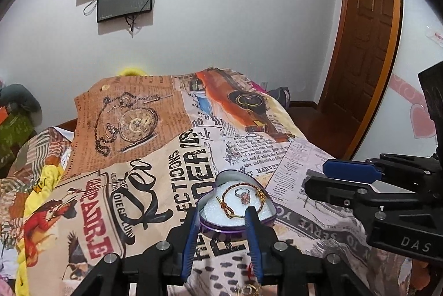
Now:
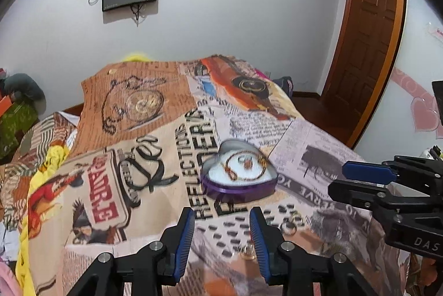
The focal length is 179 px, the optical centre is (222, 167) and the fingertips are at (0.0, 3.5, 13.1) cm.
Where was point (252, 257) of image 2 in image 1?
out of view
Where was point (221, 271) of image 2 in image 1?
out of view
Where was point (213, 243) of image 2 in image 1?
[210, 284]
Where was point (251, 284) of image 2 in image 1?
out of view
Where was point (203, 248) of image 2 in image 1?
[200, 290]
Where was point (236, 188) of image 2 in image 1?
[233, 228]
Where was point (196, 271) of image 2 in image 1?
out of view
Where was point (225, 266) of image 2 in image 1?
out of view
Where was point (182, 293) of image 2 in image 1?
out of view
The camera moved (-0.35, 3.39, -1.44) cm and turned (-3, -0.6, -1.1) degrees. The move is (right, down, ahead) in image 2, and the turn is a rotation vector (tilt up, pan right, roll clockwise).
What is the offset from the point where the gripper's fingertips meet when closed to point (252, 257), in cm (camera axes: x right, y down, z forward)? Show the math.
Match in image 1: out of view, so can't triangulate
Depth by eye ~ 16.7 cm
Right of the camera ~ 3.1 cm
Down from the camera ~ 9.4 cm
Offset = (right, down, depth) - fingertips = (3.1, 9.4, 16.7) - (0.0, 3.5, 13.1) = (3.1, 5.9, 3.6) cm
Between the fingers? no
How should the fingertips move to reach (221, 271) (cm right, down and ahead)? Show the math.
Match in image 1: out of view, so can't triangulate
Depth by eye ~ 15.4 cm
Right of the camera ~ -0.1 cm
Down from the camera ~ 10.2 cm
Offset = (right, down, depth) - fingertips = (-0.1, 10.2, 15.4) - (0.0, 3.5, 13.1) = (-0.1, 6.7, 2.3) cm
Between the fingers? no
